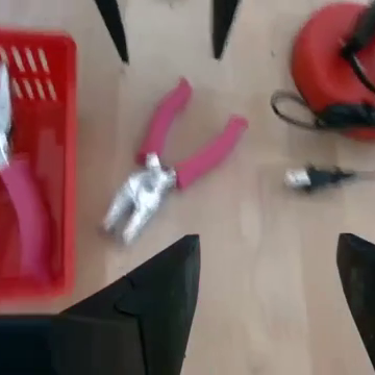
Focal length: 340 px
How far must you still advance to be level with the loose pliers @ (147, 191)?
0.114 m

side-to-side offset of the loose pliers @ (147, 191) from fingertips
0.069 m to the left

